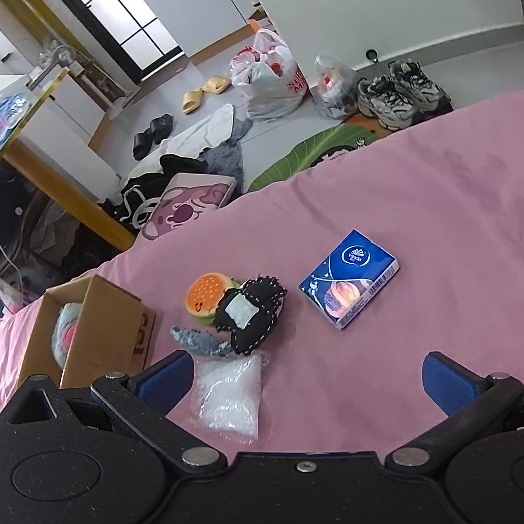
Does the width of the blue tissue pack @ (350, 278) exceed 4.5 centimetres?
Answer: Yes.
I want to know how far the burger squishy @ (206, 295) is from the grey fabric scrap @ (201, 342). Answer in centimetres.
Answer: About 5.8 centimetres.
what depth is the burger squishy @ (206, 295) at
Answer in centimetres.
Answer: About 33.1 centimetres.
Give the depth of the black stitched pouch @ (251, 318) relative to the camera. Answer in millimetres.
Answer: About 279 millimetres.
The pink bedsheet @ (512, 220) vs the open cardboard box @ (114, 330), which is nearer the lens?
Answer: The pink bedsheet.
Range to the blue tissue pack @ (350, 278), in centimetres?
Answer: About 28.2 centimetres.
